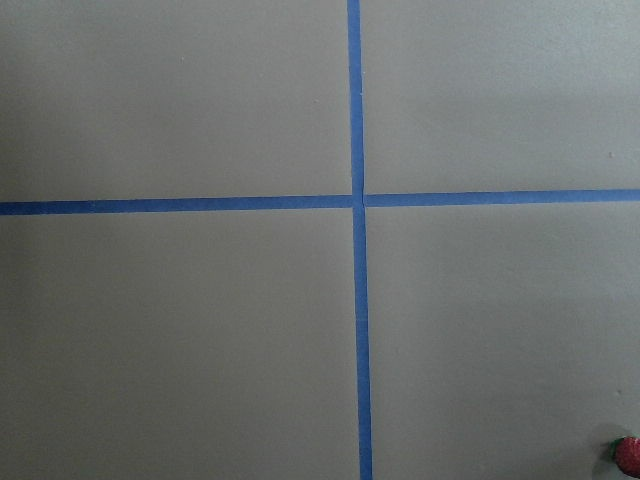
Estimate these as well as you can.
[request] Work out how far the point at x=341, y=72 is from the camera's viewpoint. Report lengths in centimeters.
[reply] 36.3
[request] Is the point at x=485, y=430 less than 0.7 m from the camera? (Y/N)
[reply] Y
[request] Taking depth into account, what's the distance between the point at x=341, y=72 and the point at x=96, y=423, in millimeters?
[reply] 329
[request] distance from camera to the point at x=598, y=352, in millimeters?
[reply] 371
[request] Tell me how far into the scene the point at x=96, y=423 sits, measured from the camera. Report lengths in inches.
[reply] 13.9
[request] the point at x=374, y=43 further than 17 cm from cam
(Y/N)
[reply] Y
